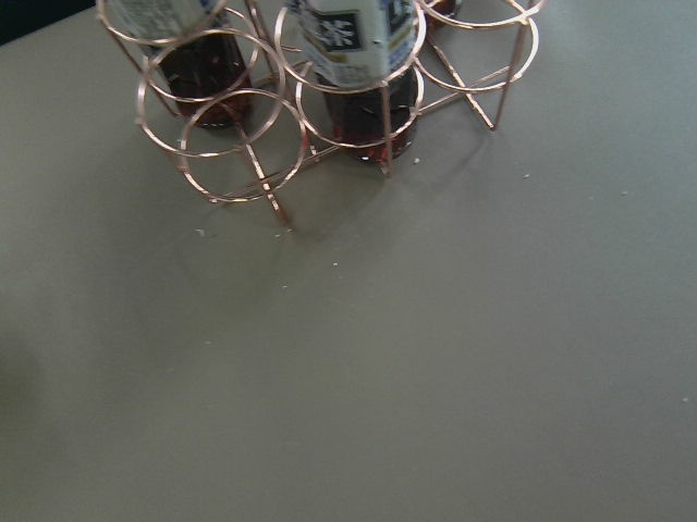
In this image, the depth of pixel (655, 211) is roughly 14.2 inches.
Looking through the camera, pixel (595, 295) is about 13.6 inches away.
The depth of pixel (426, 452) is 12.9 inches.
From the viewpoint of this photo, pixel (359, 87) is 11.2 inches away.
From where the picture was taken, pixel (218, 489) is about 13.2 inches away.
By my estimate, pixel (113, 374) is 14.4 inches from the camera.
The scene depth at pixel (244, 347) is 14.3 inches.
The distance from pixel (244, 347) to pixel (655, 211) is 12.1 inches.
